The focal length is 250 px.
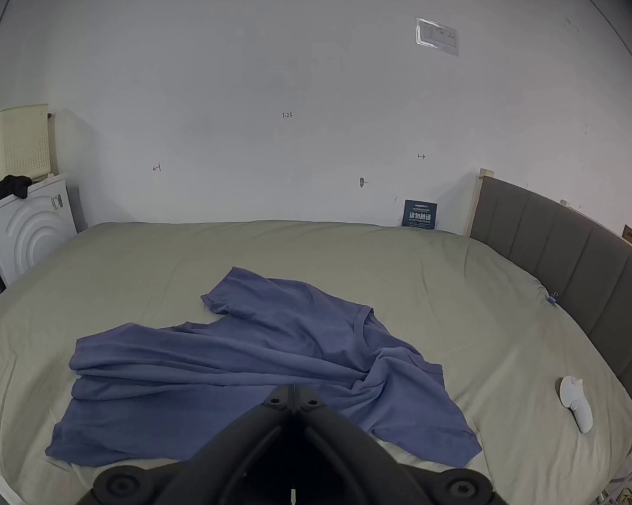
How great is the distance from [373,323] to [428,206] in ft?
2.874

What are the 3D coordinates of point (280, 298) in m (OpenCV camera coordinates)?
(-0.075, 0.097, 0.510)

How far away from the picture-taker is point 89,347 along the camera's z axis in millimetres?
321

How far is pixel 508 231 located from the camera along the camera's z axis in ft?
2.619

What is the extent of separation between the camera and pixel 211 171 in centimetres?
103.2

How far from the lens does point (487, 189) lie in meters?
0.947

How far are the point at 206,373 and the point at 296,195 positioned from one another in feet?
2.920

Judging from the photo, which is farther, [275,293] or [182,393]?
[275,293]

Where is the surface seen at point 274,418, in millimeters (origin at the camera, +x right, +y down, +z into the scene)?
(-14, 58, 72)

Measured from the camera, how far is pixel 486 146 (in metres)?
0.999

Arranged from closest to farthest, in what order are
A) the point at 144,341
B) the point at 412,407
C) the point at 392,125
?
1. the point at 412,407
2. the point at 144,341
3. the point at 392,125

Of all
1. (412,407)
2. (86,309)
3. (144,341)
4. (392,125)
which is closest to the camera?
(412,407)

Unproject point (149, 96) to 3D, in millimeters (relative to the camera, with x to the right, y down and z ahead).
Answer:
(-772, -787, 859)

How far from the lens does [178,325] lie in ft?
1.361

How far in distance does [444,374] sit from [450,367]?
2.3 cm

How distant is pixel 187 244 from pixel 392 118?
0.983 m

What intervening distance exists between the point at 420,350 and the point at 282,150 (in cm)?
93.1

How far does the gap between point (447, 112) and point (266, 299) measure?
1.144m

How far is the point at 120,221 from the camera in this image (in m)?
1.093

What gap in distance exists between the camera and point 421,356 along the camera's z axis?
389 mm

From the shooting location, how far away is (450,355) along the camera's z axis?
0.395m

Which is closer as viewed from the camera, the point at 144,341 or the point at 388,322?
the point at 144,341
